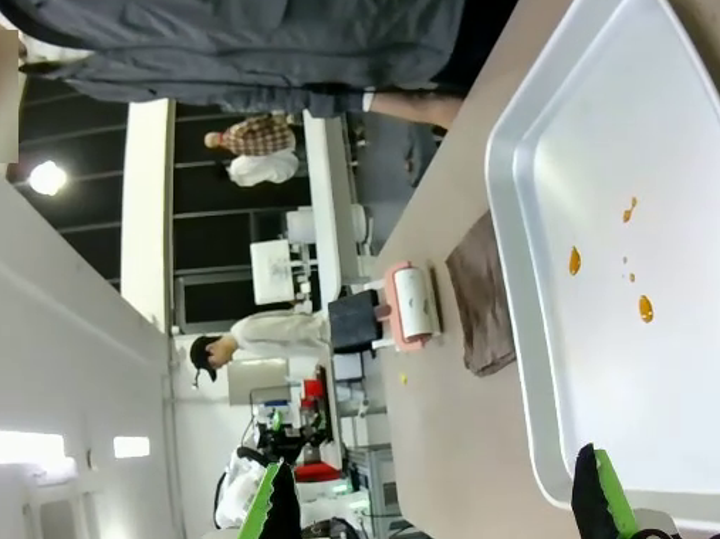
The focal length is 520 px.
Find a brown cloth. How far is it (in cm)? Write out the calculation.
Pixel: (473, 265)
Edge pixels: (467, 233), (493, 372)
Apparent span = √((493 − 467)² + (372 − 233)²) = 141 px
Real span ≈ 16.9 cm
Depth = focal length × real span ÷ apparent span = 520 × 16.9 ÷ 141 = 62.3 cm
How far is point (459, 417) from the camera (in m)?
0.700
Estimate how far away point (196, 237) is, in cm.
659.5
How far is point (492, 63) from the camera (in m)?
0.487
